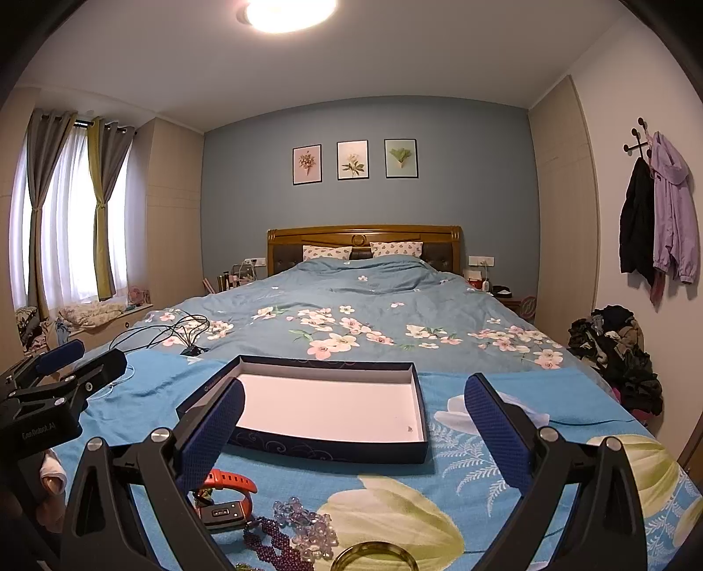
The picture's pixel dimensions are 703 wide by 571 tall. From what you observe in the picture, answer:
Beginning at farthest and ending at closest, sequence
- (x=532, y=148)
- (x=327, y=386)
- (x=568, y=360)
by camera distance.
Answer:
(x=532, y=148) > (x=568, y=360) > (x=327, y=386)

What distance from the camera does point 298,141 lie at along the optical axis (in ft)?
7.59

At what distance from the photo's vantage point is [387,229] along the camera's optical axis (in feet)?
7.57

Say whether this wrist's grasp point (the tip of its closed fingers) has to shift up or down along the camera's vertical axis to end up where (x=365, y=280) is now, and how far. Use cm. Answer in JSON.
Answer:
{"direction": "up", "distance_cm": 20.6}

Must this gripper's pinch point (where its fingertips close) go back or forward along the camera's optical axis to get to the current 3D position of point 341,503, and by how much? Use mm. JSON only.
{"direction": "forward", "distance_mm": 63}

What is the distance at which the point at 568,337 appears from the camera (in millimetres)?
1655

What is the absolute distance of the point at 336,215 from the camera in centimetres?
242.6

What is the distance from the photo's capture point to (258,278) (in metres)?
2.68

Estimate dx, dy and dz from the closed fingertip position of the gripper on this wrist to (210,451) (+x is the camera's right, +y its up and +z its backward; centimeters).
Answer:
(-4.9, -1.2, 5.8)

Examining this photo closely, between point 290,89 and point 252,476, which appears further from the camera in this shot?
point 290,89

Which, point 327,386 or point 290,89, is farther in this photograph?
point 290,89

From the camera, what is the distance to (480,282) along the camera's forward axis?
2.26 meters

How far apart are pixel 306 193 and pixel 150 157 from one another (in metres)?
1.69

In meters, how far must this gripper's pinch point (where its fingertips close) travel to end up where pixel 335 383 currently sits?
0.30

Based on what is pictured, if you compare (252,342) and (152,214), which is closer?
(252,342)

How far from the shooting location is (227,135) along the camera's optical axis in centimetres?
240.0

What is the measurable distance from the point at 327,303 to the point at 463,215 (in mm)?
1770

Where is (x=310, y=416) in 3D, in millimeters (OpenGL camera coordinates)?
(-55, -146, -328)

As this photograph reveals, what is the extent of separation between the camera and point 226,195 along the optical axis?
2566mm

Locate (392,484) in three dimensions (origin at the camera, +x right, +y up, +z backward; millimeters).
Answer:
(37, -171, -215)

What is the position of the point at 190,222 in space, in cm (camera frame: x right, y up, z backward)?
(-182.3, 91.2, -251.9)

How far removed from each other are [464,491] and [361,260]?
2.06 meters

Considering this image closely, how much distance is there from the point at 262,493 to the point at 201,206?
10.654 ft

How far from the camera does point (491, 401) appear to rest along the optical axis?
85mm

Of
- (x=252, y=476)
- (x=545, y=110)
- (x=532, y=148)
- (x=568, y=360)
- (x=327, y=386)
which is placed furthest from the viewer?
(x=532, y=148)

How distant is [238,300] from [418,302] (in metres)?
0.92

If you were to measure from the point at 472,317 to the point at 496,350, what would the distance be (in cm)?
36.1
